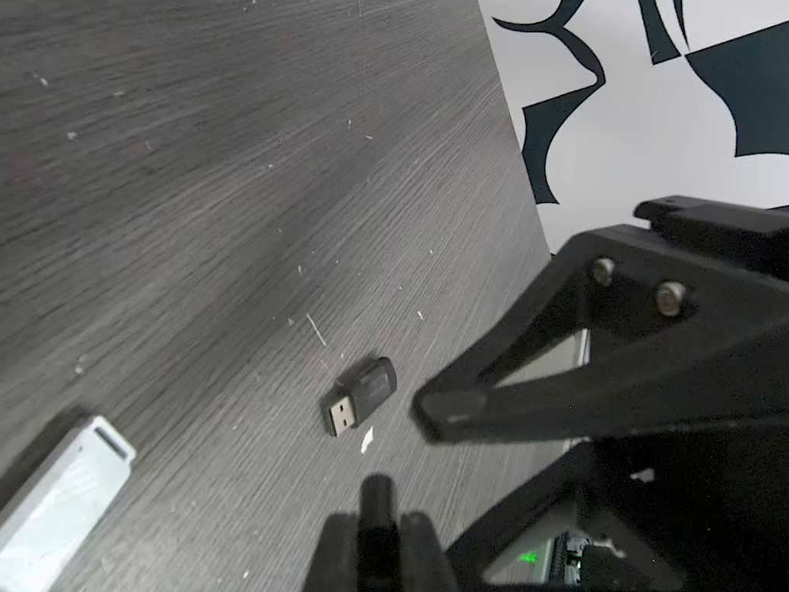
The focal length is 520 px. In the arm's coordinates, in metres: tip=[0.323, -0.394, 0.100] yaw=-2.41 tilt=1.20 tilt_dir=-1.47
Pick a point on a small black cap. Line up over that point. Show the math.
Small black cap: pixel (374, 504)
Going straight down, the gripper lands at: (114, 527)
Gap right in the image ~ -0.007 m, ignoring height (the point only appears right of the landing spot because of the viewpoint)
Gap up in the image ~ 0.007 m
Image right, in the arm's axes = (cos(yaw), sin(yaw)) = (cos(-2.41), sin(-2.41)) = (-0.744, -0.668)
Image up, in the arm's axes = (-sin(yaw), cos(yaw)) = (0.668, -0.744)
Move = gap right * image right + gap up * image up = -0.007 * (-0.744, -0.668) + 0.007 * (0.668, -0.744) = (0.010, -0.001) m
New position = tip + move = (0.323, -0.394) + (0.010, -0.001) = (0.333, -0.395) m
Distance to move = sqrt(0.010**2 + (-0.001)**2) = 0.010 m
Lined up before moving (within 0.02 m)? 0.010 < 0.02, so yes
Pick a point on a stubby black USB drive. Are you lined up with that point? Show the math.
Stubby black USB drive: pixel (362, 406)
Going straight down, the gripper lands at: (114, 527)
Gap right in the image ~ 0.104 m
Gap up in the image ~ 0.038 m
Image right, in the arm's axes = (cos(yaw), sin(yaw)) = (cos(-2.41), sin(-2.41)) = (-0.744, -0.668)
Image up, in the arm's axes = (-sin(yaw), cos(yaw)) = (0.668, -0.744)
Move = gap right * image right + gap up * image up = 0.104 * (-0.744, -0.668) + 0.038 * (0.668, -0.744) = (-0.052, -0.098) m
New position = tip + move = (0.323, -0.394) + (-0.052, -0.098) = (0.271, -0.492) m
Distance to move = sqrt((-0.052)**2 + (-0.098)**2) = 0.111 m
Lined up (within 0.02 m)? 0.111 >= 0.02, so no
